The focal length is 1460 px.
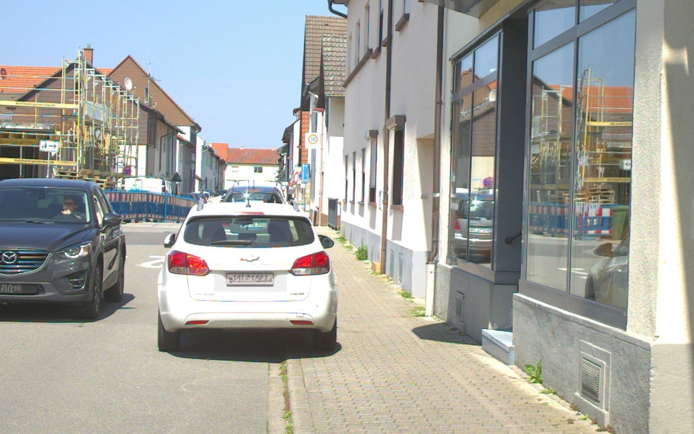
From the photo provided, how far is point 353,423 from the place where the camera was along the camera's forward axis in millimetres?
10140

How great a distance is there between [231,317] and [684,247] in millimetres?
6187

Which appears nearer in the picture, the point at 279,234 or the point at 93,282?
the point at 279,234

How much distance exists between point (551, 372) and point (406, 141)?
47.7 feet

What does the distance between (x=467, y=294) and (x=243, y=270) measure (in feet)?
13.1

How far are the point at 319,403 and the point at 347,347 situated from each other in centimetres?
380

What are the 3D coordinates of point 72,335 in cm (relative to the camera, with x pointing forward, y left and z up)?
(1554, 291, -125)

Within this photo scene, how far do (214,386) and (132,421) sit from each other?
6.58ft

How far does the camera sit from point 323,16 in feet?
244

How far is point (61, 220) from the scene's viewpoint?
718 inches

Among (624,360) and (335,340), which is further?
(335,340)

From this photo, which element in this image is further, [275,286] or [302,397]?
[275,286]

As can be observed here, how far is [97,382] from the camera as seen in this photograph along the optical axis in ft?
39.4

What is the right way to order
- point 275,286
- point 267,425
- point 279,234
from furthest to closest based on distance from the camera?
1. point 279,234
2. point 275,286
3. point 267,425

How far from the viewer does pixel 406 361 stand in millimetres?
13885

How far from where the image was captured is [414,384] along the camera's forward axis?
39.5 feet

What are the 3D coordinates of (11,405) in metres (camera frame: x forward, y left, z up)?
(10.64, 2.44, -1.36)

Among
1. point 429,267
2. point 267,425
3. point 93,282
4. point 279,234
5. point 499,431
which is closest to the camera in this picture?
point 499,431

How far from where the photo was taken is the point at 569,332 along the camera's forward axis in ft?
36.0

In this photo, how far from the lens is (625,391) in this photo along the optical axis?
9.25 meters

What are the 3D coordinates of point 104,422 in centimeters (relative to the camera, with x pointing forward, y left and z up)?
(999, 165, -140)

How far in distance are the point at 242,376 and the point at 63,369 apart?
1573mm

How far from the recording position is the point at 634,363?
898 centimetres
